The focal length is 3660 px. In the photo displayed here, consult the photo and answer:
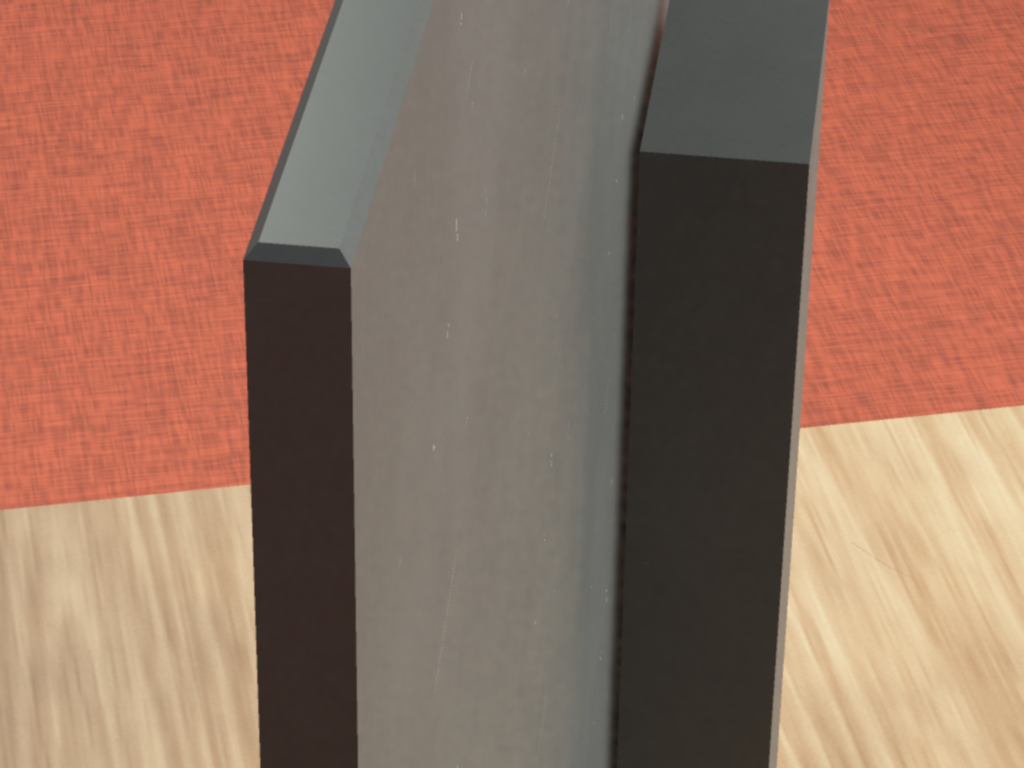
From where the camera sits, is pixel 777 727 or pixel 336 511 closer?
pixel 336 511

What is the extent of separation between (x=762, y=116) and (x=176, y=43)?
1898 millimetres

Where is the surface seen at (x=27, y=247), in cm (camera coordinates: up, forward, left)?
(8.2, 220.6, 29.2)

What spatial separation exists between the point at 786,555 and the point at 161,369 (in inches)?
59.71

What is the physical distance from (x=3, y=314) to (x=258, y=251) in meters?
1.898

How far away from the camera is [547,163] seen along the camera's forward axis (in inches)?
16.21

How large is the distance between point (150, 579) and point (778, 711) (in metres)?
0.301

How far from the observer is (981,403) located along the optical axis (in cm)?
208.0

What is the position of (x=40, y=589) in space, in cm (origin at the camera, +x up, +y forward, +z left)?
(-5.1, 90.9, 11.7)

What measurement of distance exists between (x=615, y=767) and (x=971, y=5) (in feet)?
6.237

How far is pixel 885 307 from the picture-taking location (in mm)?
2162

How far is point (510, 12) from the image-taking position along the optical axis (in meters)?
0.360

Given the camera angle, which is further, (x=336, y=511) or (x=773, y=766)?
(x=773, y=766)

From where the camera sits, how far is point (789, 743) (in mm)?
863

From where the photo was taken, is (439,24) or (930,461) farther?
(930,461)

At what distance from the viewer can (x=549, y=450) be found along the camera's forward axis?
445mm

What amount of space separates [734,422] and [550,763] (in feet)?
0.310

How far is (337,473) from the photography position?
0.908 feet

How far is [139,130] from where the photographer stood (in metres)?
2.323

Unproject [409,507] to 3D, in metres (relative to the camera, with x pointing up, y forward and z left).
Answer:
(-0.011, 0.312, 0.009)

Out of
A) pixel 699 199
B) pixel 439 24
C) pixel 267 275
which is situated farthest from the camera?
pixel 699 199

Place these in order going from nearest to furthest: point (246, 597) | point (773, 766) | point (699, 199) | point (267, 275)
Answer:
1. point (267, 275)
2. point (699, 199)
3. point (773, 766)
4. point (246, 597)

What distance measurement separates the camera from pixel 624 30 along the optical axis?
20.06 inches
